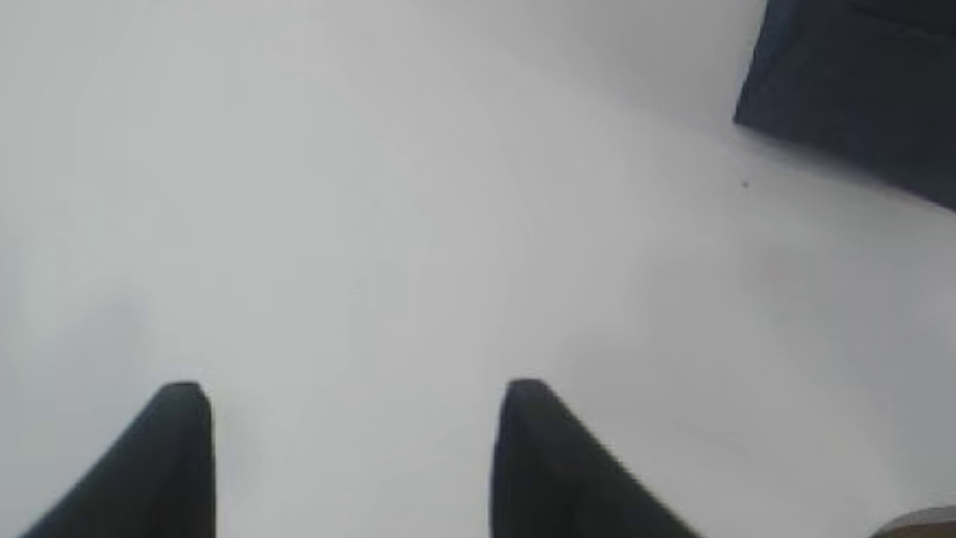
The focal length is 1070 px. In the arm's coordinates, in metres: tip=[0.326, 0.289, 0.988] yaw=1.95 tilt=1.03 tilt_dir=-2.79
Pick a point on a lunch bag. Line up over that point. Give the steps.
Lunch bag: at (913, 16)
Spot straight below the gripper: below the picture
Offset right in the picture ≈ 0.203 m
Offset up in the picture ≈ 0.230 m
Picture right, in the arm's axes = (cos(yaw), sin(yaw)) = (cos(1.95), sin(1.95)) = (-0.370, 0.929)
Picture up, in the arm's axes = (-sin(yaw), cos(yaw)) = (-0.929, -0.370)
Move = offset right × picture right + offset up × picture up = 0.203 × (-0.370, 0.929) + 0.230 × (-0.929, -0.370) = (-0.289, 0.103) m
Target = tip + move = (0.326, 0.289) + (-0.289, 0.103) = (0.037, 0.392) m
Length of the move = √((-0.289)² + 0.103²) = 0.307 m
Already lined up (within 0.02 m)? 0.307 ≥ 0.02, so no
